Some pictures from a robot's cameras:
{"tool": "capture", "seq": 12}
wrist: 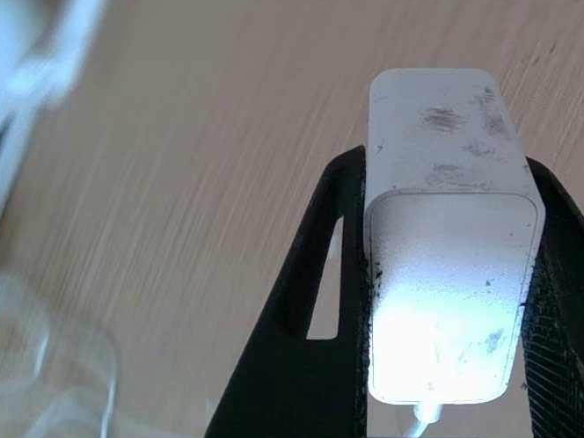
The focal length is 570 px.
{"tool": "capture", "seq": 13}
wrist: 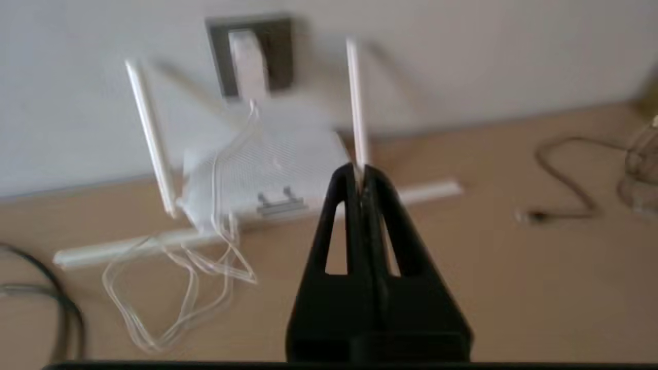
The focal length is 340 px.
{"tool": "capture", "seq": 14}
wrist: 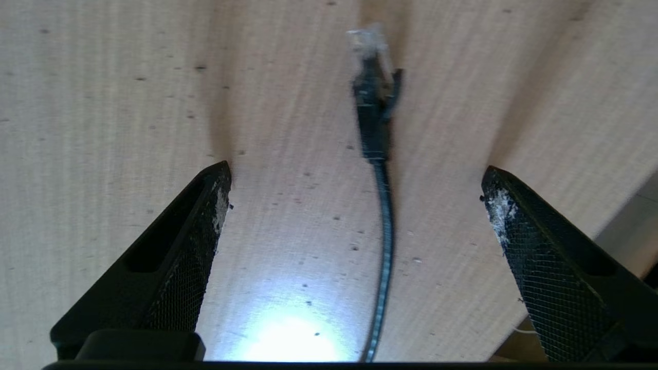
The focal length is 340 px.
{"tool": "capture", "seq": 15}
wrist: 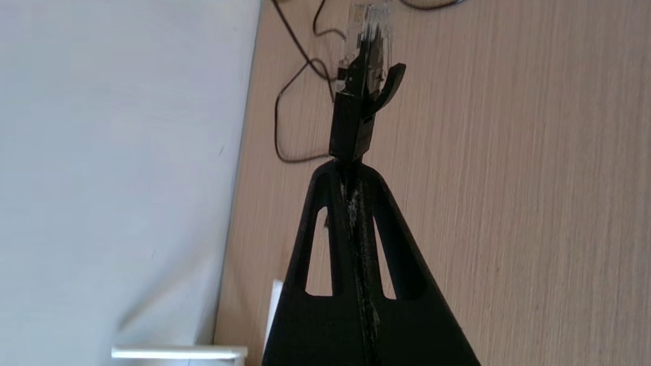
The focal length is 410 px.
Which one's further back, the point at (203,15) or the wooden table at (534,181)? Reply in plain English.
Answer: Probably the point at (203,15).
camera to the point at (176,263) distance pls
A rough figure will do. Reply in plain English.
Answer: Close to 56 cm.
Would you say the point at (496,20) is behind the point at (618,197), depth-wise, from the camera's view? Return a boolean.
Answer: True
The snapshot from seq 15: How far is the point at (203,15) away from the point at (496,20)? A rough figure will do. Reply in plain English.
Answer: Estimated: 39 cm.
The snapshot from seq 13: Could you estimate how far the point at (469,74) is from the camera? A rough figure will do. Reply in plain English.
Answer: I'd estimate 47 cm.
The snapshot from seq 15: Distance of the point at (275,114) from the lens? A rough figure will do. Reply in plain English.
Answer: I'd say 61 cm.
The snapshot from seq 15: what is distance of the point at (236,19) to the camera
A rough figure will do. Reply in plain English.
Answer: Depth: 63 cm.
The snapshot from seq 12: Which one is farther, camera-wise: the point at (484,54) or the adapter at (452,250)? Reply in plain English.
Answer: The point at (484,54) sits farther back.
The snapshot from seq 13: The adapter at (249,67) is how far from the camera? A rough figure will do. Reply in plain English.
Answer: Its depth is about 36 cm.
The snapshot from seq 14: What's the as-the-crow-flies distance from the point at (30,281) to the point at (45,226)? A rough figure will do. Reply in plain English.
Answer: Looks like 4 cm.
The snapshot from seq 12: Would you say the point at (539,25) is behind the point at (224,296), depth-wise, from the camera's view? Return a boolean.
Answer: False
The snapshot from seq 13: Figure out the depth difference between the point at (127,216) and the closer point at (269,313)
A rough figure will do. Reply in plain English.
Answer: Estimated 10 cm.
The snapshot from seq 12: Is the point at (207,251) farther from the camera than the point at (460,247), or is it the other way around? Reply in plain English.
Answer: That would be the point at (207,251).
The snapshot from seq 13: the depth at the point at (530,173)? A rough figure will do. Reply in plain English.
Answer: Close to 44 cm.
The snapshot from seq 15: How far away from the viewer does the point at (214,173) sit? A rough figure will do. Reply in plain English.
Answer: That's 61 cm.
